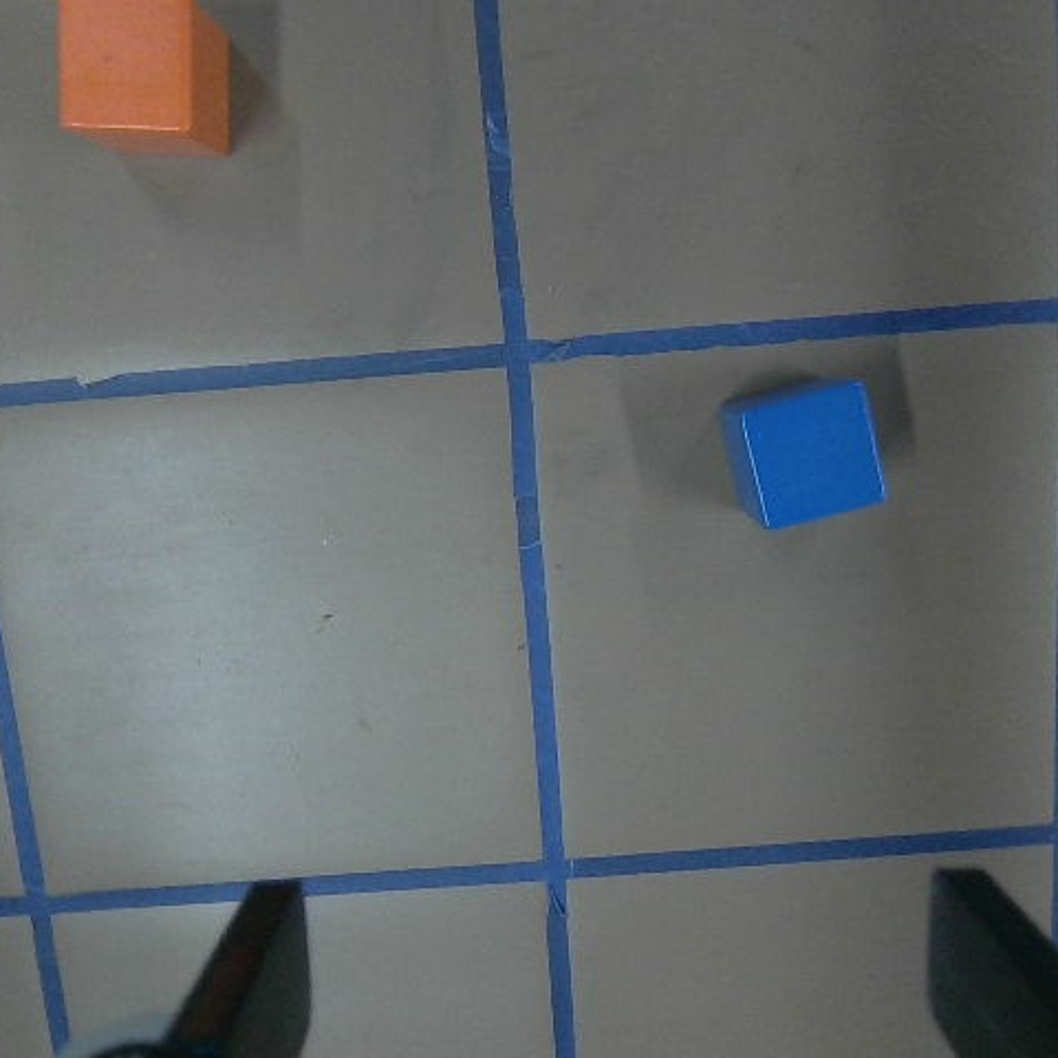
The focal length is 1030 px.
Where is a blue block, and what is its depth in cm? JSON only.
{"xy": [803, 450], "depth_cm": 39.6}
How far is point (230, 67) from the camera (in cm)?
42.2
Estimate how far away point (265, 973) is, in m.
0.124
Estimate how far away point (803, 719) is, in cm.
46.7
